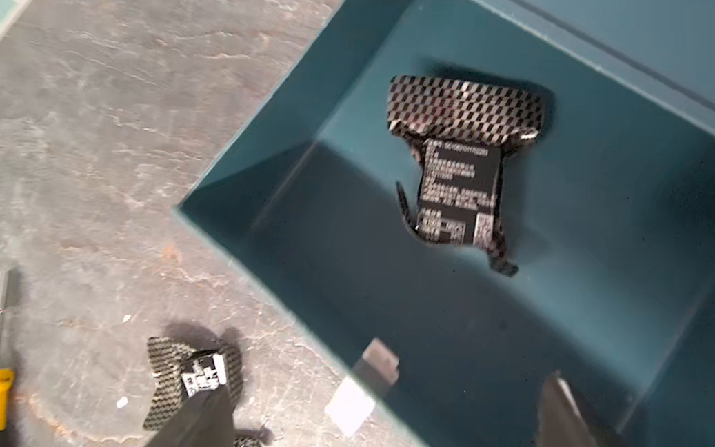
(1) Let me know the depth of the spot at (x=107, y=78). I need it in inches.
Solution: 17.7 in
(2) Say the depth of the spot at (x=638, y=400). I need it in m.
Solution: 0.188 m
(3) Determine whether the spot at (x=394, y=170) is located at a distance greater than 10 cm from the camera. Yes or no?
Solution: Yes
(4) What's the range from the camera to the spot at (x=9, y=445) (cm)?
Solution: 40.6 cm
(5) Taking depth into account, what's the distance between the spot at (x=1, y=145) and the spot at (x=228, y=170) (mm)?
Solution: 399 mm
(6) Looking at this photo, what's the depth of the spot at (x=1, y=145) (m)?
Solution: 0.458 m
